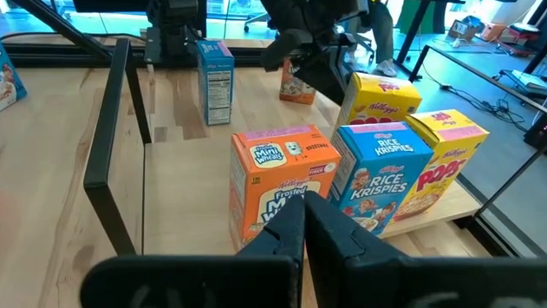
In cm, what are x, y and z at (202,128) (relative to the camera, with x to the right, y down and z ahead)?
(-12.1, -4.3, 48.3)

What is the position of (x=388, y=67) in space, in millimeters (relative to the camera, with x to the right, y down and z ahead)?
(1282, -963, 3100)

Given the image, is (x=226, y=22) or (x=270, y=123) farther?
(x=226, y=22)

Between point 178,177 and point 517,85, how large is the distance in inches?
153.60

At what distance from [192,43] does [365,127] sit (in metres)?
0.547

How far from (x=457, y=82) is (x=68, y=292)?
12.339 ft

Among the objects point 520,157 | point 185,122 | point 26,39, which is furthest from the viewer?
point 520,157

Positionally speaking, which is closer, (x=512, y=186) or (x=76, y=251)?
(x=76, y=251)

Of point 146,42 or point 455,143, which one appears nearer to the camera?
point 455,143

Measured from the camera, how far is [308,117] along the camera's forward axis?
0.551 metres

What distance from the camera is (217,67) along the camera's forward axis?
426 mm

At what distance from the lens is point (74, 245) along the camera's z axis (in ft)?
0.992

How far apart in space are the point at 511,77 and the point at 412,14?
52.12 inches

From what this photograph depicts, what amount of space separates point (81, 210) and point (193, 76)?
0.371 m

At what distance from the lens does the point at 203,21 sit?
0.973 meters

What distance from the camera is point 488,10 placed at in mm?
4118

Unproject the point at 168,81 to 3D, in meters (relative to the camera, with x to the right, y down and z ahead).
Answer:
(-0.219, -0.152, 0.590)

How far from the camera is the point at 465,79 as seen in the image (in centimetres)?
323.6

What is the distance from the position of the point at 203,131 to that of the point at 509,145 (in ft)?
8.888

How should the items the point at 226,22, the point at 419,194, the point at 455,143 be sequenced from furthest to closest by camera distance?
the point at 226,22 > the point at 419,194 > the point at 455,143

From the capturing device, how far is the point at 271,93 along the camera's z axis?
1.985ft

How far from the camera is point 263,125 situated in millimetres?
512

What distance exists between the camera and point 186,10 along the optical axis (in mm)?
568
